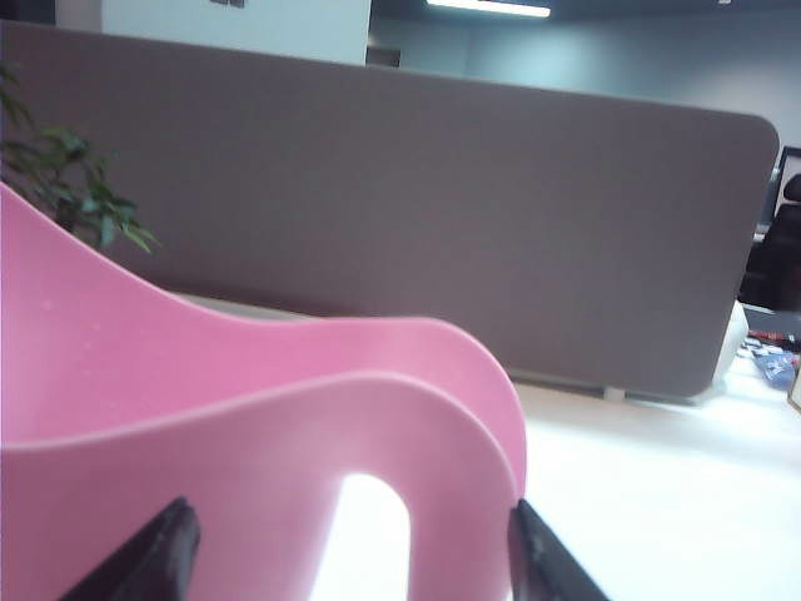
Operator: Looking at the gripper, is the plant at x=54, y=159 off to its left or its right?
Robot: Confirmed: left.
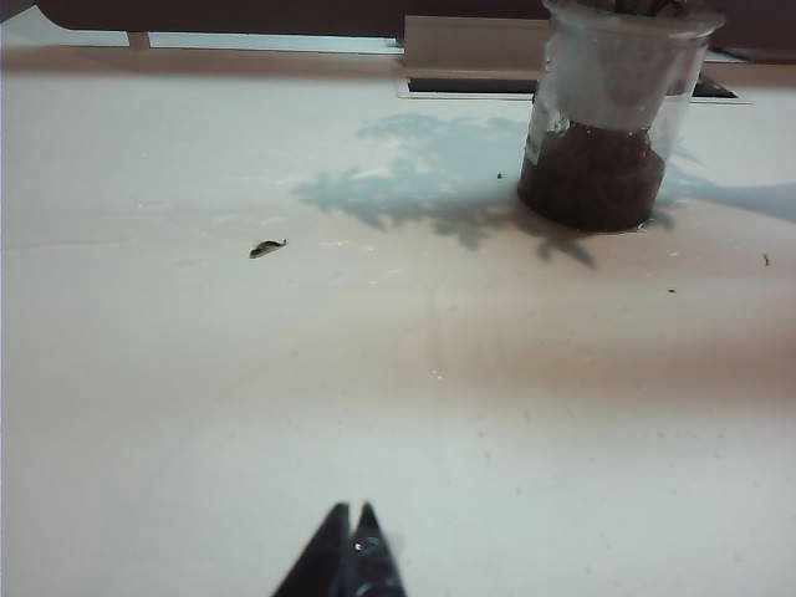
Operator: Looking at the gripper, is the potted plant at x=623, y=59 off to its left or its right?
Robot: Confirmed: right.
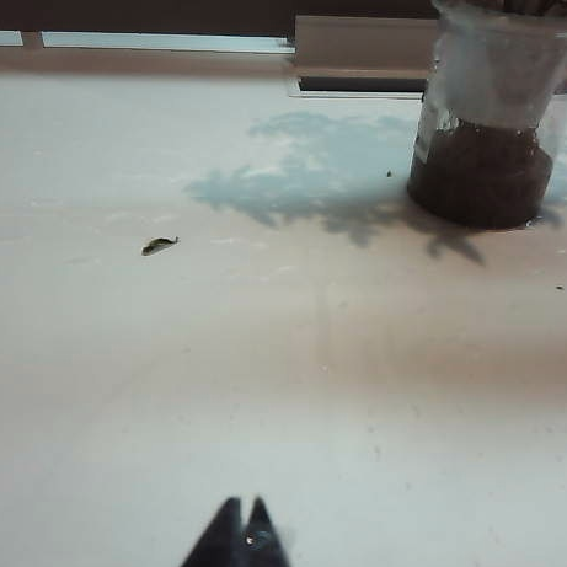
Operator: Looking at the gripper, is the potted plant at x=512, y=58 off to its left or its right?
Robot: Confirmed: right.
